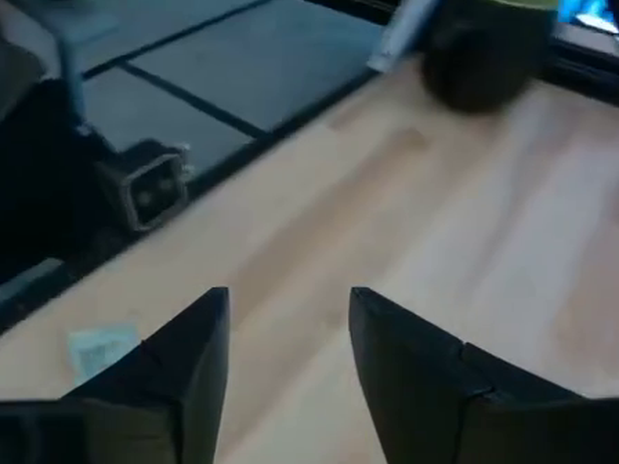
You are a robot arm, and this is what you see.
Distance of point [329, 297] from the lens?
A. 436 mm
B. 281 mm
B.
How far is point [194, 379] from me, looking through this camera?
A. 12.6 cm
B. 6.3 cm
B.
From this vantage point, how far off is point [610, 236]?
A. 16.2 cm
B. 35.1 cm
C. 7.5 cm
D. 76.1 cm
B.
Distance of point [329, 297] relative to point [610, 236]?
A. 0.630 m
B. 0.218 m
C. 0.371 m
B.
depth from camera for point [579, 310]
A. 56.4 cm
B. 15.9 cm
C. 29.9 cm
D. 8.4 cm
C.
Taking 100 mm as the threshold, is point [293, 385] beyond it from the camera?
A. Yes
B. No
A.
